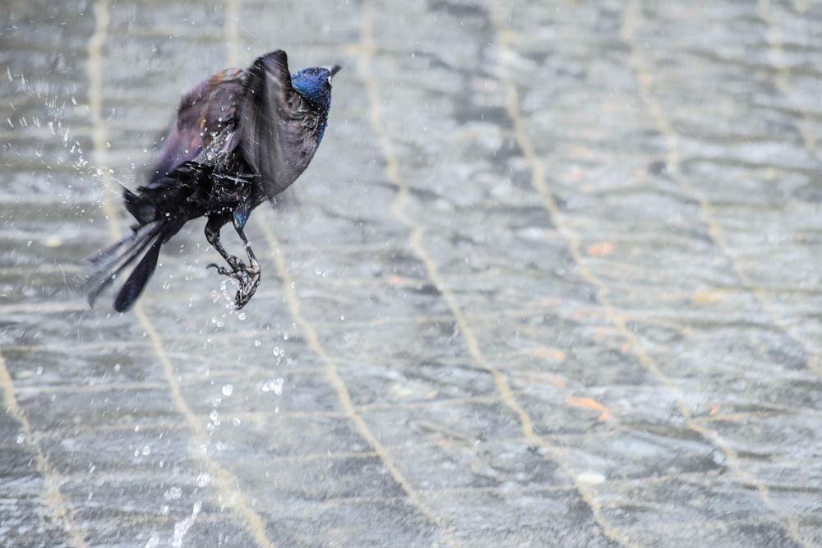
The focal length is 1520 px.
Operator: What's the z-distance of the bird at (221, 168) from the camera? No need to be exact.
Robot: 1.2 m.
